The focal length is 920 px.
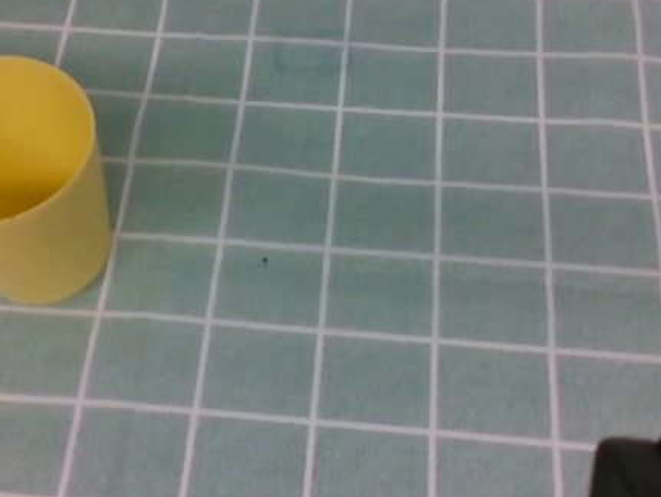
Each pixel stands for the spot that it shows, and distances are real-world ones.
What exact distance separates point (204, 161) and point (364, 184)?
76 mm

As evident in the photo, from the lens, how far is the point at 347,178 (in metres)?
0.43

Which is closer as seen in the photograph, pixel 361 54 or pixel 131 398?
pixel 131 398

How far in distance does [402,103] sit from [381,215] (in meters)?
0.07

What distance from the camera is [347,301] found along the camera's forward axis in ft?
1.32

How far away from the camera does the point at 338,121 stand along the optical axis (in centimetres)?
44.7

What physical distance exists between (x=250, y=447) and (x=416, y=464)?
0.216ft

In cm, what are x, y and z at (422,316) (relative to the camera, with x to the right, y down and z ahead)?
(3.9, 2.9, 39.9)

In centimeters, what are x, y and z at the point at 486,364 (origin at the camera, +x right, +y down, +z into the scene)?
(6.5, 4.8, 39.0)

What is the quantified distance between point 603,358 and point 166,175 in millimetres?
209

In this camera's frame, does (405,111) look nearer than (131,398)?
No

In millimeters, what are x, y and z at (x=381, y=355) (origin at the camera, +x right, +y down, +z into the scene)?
(21, 45, 390)

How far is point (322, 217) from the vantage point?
42.1 centimetres

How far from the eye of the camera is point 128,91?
0.45m

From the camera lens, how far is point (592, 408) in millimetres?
383

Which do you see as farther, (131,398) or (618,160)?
(618,160)

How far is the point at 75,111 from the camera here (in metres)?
0.36

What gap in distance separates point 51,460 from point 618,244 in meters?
0.26

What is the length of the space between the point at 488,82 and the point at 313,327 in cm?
15.8

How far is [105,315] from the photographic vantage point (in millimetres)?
395

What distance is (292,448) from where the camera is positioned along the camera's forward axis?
370mm
